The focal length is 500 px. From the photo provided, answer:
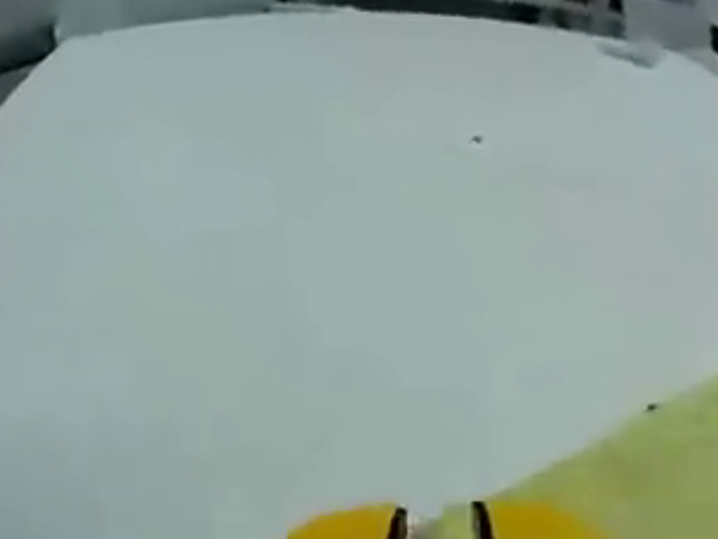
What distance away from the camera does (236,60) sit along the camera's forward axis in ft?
1.866

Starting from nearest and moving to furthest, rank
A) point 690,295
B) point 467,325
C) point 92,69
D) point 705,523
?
point 705,523 < point 467,325 < point 690,295 < point 92,69

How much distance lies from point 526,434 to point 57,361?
0.704ft

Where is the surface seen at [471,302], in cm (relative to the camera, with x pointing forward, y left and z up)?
(25.1, -5.7, -1.7)

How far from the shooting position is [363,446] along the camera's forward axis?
0.184 m

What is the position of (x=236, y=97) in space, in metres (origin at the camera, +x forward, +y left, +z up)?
(0.464, 0.125, 0.166)

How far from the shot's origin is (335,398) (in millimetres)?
201

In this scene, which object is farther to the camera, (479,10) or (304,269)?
(479,10)

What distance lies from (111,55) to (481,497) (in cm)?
71.6

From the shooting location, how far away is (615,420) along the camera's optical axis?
193 mm

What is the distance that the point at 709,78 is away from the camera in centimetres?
88.8

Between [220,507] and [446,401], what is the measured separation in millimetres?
101

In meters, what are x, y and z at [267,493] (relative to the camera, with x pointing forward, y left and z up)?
(0.167, 0.036, -0.079)

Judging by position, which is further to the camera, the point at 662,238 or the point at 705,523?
the point at 662,238

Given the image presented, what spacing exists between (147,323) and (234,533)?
0.374 ft

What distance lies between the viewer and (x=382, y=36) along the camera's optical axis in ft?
2.345

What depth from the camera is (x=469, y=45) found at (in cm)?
71.4

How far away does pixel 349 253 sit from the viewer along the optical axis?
27.8cm

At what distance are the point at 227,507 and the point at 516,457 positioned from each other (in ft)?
0.367

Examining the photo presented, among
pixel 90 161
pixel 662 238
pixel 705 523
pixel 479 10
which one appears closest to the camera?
pixel 705 523

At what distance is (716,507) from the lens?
14.3 cm

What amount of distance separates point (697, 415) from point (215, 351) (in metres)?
0.219

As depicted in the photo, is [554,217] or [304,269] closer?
[304,269]
